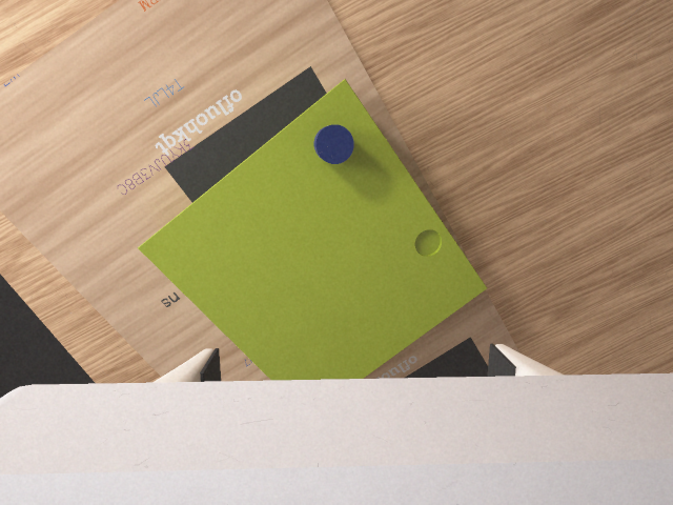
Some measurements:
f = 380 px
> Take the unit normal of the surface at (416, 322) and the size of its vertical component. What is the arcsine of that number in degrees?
approx. 90 deg
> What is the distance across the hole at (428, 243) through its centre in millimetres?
approx. 21 millimetres
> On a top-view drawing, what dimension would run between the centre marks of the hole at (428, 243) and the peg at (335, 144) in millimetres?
approx. 101 millimetres
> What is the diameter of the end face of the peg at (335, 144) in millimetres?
approx. 24 millimetres
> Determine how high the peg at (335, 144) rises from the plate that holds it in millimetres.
approx. 22 millimetres
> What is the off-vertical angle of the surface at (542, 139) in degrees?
approx. 90 deg
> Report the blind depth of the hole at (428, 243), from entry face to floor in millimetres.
approx. 3 millimetres
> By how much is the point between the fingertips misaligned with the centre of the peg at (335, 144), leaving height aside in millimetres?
approx. 74 millimetres
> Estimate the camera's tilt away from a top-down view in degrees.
approx. 18 deg
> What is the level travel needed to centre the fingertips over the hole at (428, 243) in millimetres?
approx. 78 millimetres
